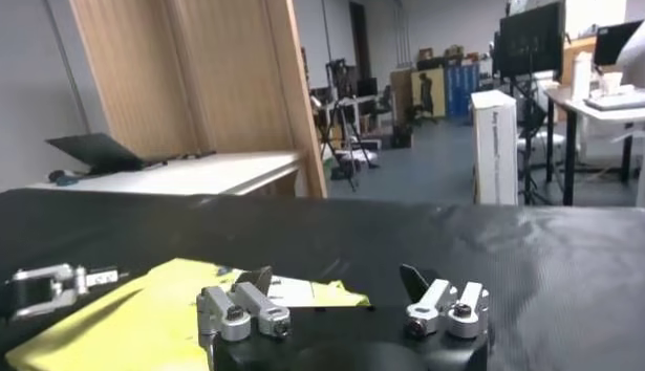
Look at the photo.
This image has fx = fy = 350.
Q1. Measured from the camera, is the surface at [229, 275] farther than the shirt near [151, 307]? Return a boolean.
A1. true

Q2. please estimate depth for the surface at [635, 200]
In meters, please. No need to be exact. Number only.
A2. 2.27

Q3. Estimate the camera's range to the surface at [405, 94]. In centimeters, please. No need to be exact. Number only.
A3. 644

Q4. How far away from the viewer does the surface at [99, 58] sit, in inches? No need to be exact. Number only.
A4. 76

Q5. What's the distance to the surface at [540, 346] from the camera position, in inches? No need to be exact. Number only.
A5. 10

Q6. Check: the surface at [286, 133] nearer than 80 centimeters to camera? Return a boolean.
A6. false

